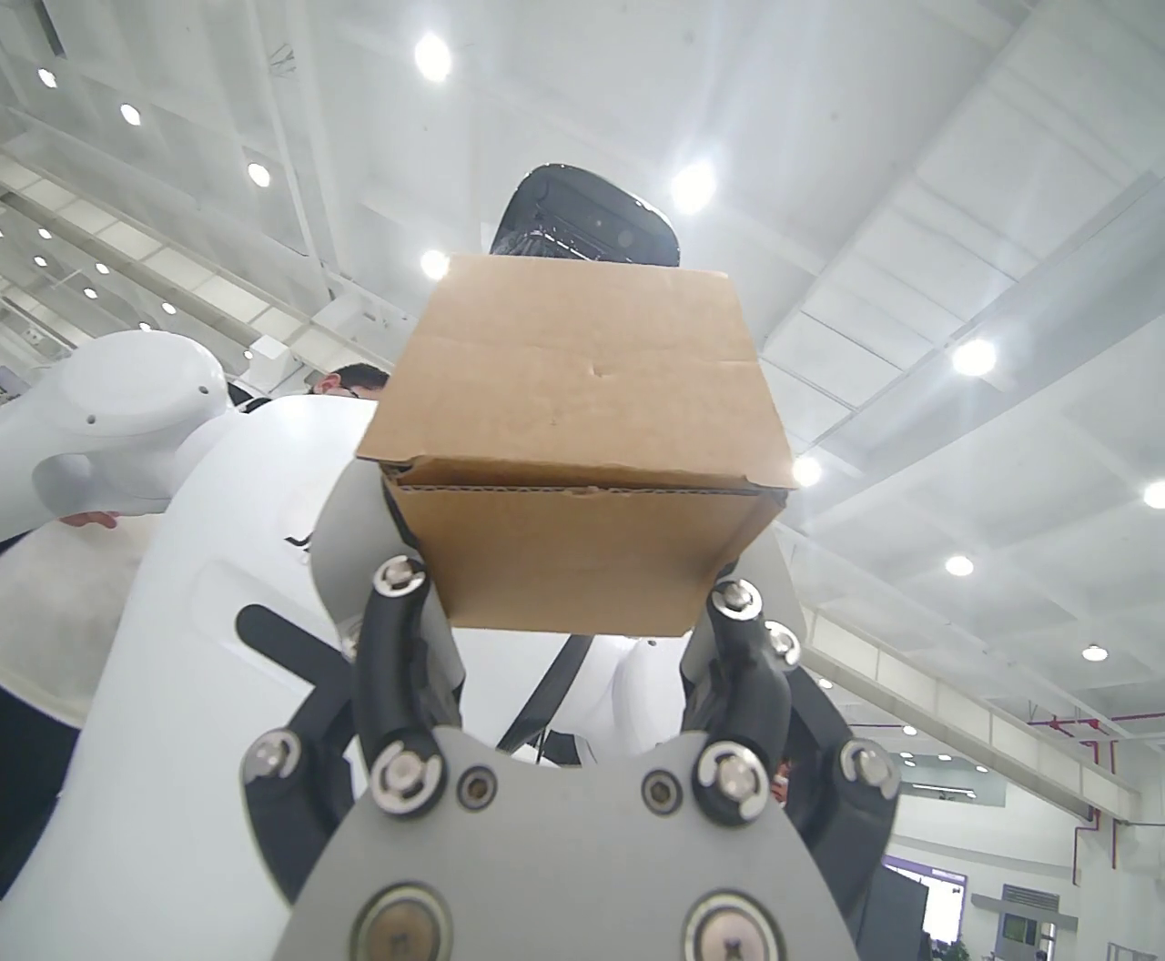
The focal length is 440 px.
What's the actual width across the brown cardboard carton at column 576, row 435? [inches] Just about 3.2in.
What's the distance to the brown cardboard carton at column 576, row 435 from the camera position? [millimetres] It's roughly 83mm from the lens.
